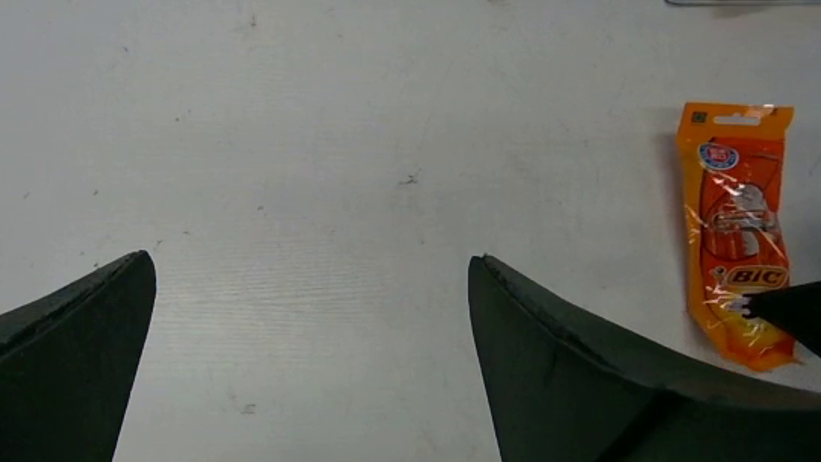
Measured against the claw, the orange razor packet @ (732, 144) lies right.
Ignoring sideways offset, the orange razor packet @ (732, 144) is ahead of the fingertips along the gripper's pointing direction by 20.4 cm.
